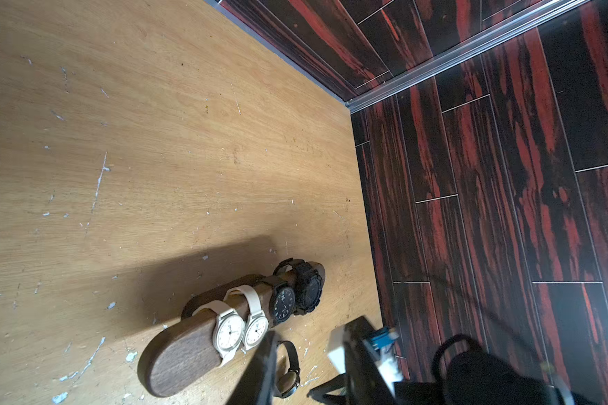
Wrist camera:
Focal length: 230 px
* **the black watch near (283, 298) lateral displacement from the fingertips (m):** left: 0.028
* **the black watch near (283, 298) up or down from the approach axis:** down
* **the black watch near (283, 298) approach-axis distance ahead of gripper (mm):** 148
